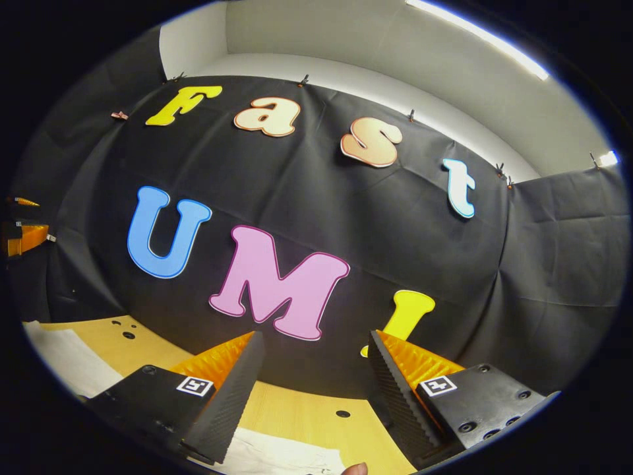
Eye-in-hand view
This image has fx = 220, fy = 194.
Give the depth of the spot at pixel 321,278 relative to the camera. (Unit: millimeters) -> 603mm
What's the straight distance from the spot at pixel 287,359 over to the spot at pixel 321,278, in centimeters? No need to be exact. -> 33cm
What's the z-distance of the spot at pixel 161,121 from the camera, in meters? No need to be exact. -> 0.57m
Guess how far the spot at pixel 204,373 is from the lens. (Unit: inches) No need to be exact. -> 3in
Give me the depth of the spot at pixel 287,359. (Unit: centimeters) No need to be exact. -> 58cm
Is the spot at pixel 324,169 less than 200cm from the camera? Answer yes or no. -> yes
